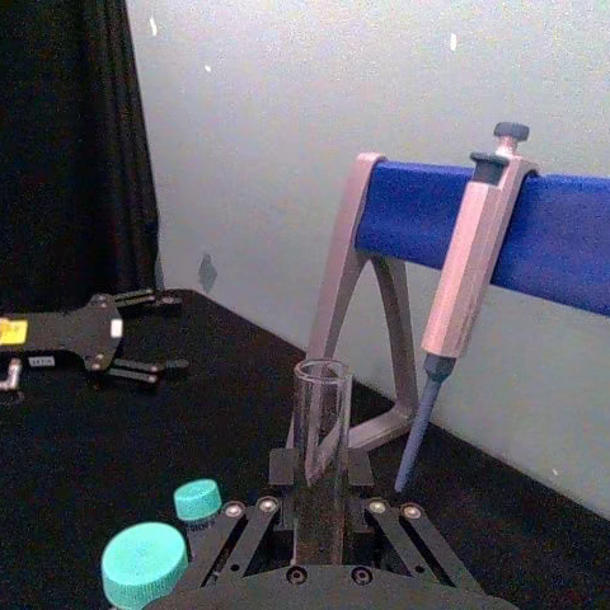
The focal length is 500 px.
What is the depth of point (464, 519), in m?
0.393
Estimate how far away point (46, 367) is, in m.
0.392
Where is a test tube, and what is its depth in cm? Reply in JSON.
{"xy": [322, 388], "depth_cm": 13.7}
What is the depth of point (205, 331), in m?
0.762
